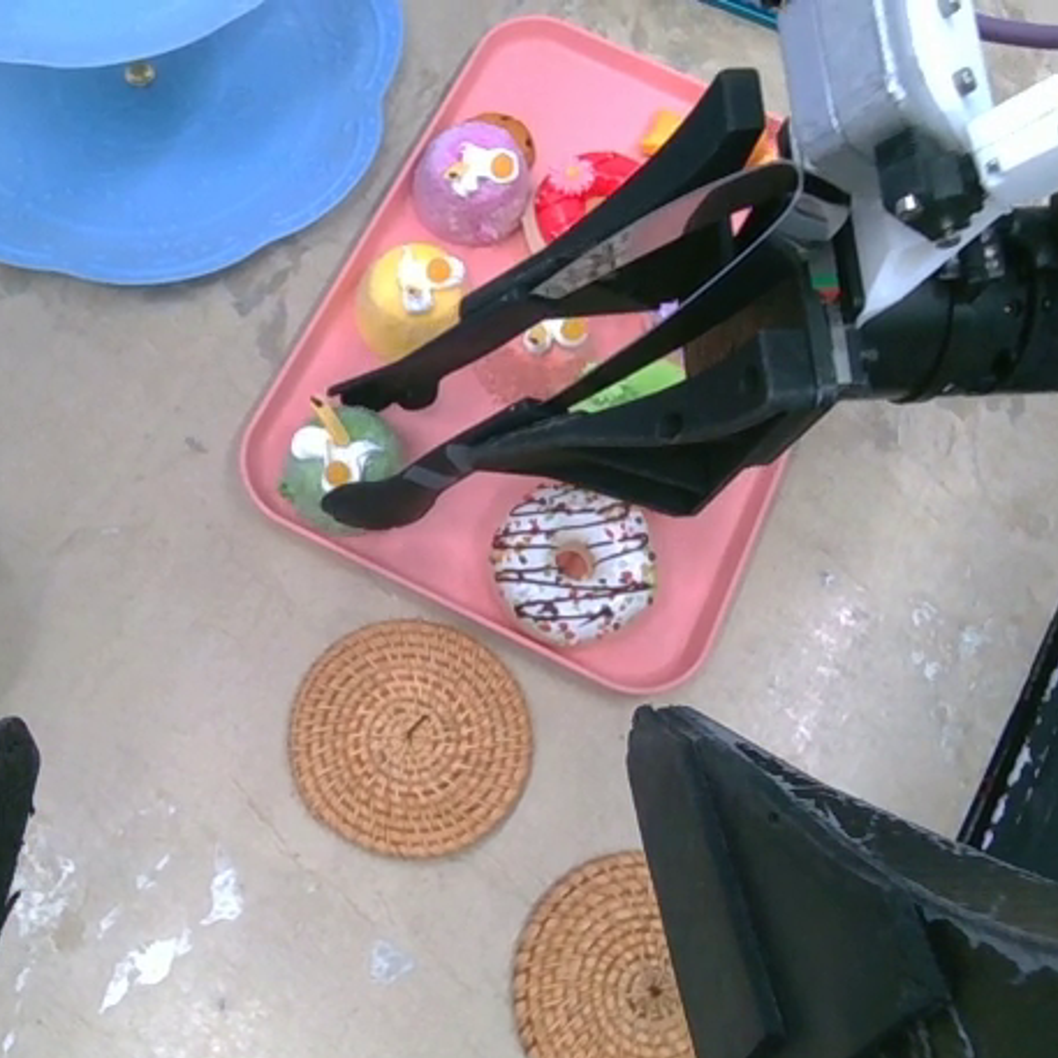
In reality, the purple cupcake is 5.3 centimeters wide.
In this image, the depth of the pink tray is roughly 50.9 centimeters.
